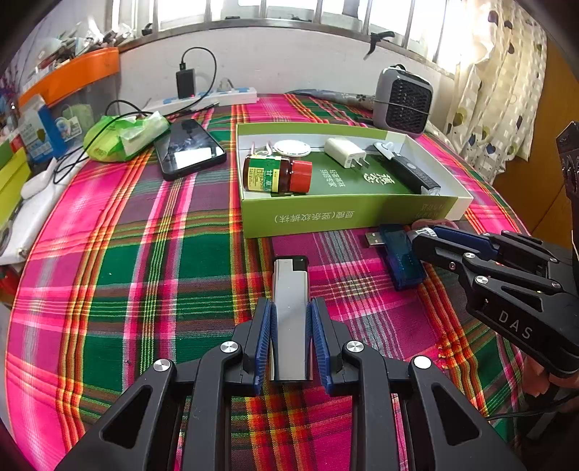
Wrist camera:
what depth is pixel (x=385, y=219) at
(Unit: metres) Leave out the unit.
0.172
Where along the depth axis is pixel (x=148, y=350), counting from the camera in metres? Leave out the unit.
0.102
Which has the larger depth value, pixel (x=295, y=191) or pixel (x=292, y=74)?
pixel (x=292, y=74)
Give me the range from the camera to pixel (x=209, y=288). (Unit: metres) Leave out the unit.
0.133
